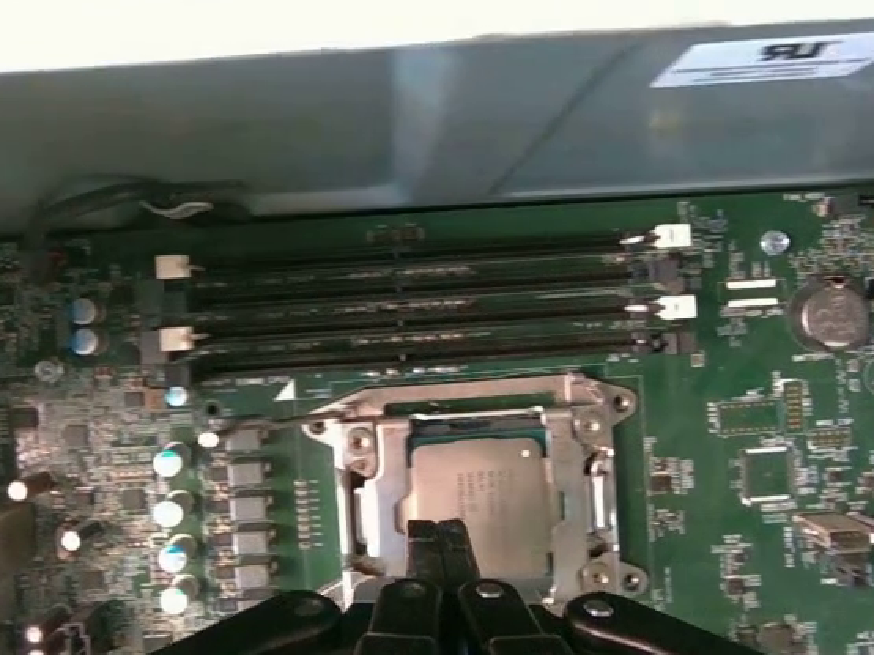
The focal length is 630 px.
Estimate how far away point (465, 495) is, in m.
0.18
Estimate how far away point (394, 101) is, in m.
0.10
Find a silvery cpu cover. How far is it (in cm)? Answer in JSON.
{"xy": [369, 479], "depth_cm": 18.5}
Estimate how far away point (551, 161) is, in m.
0.14
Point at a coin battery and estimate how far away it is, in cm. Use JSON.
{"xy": [825, 314], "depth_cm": 18.8}
